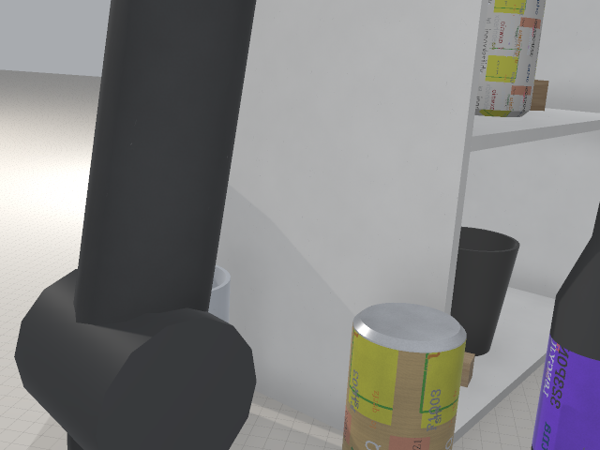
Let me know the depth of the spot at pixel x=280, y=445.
about 47.5 centimetres

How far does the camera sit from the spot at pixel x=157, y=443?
about 30.4 centimetres

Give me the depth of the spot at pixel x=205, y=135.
about 30.2 centimetres

